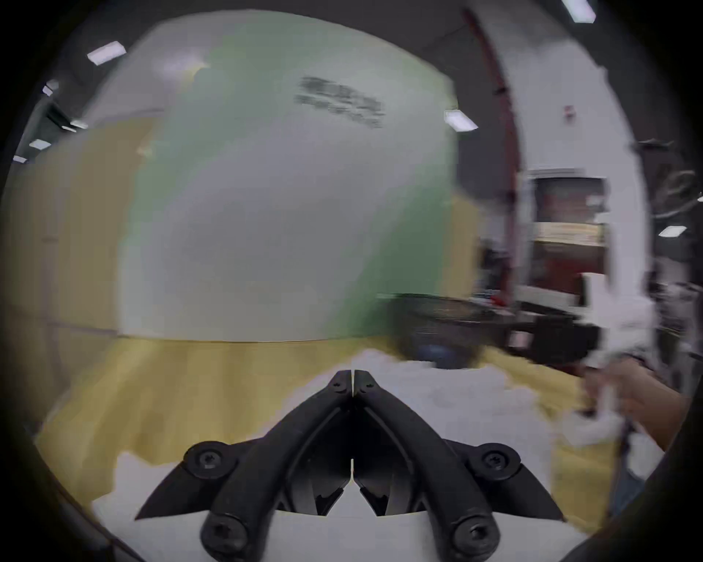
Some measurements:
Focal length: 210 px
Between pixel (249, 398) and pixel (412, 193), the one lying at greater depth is pixel (412, 193).
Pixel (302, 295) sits 0.599 m from the camera.
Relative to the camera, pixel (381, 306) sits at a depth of 0.767 m.
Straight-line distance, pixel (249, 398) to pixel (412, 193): 0.831 m.
